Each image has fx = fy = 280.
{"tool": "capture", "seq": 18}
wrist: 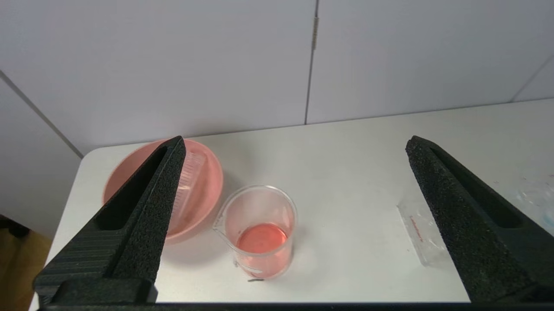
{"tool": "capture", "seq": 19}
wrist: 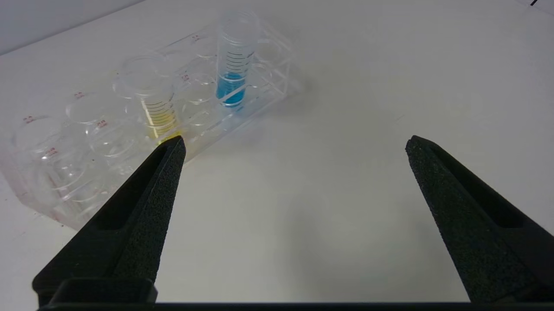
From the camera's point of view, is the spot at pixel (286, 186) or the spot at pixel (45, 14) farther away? The spot at pixel (45, 14).
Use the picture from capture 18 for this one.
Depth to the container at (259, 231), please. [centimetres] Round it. 39 cm.
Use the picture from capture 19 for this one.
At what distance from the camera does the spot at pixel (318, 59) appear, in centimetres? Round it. 37 cm.
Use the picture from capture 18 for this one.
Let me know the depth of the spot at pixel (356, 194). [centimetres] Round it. 42 cm.
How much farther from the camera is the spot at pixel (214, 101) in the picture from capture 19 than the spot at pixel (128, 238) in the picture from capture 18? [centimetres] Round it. 24 cm.
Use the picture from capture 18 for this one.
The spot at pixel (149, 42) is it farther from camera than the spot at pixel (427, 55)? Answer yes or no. No.
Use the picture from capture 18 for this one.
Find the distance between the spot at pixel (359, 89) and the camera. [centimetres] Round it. 46 cm.
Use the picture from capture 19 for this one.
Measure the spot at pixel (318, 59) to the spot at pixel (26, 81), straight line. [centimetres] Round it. 35 cm.
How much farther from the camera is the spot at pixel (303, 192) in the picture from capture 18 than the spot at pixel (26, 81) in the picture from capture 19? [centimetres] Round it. 12 cm.
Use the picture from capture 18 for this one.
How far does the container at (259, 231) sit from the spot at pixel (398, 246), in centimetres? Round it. 19 cm.
